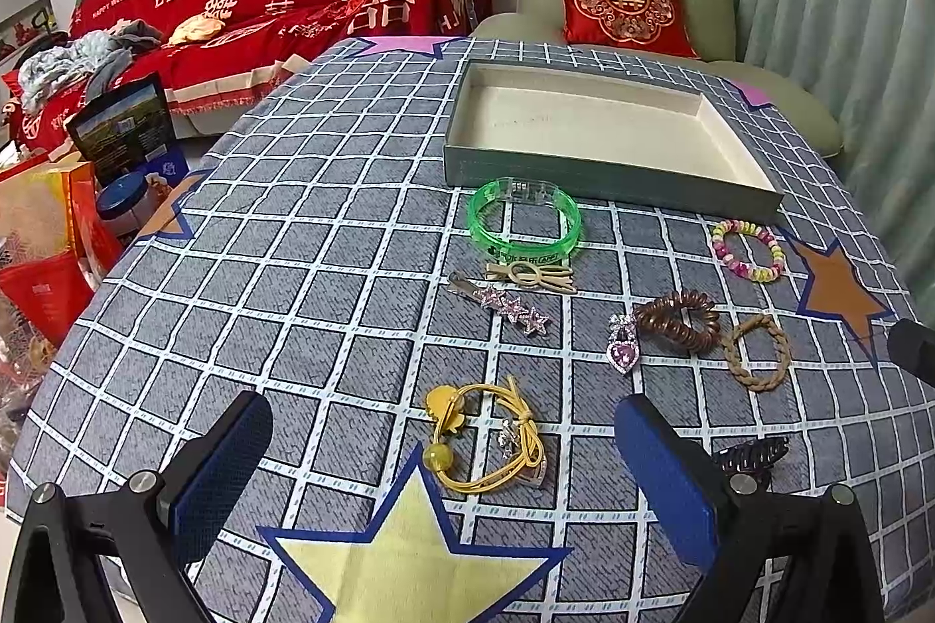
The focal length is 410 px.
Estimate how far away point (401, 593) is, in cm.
13.3
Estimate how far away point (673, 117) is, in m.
0.400
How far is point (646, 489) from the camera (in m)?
0.081
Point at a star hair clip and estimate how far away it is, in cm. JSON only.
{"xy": [508, 306], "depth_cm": 22.8}
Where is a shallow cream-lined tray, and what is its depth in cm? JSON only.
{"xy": [600, 136], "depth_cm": 35.6}
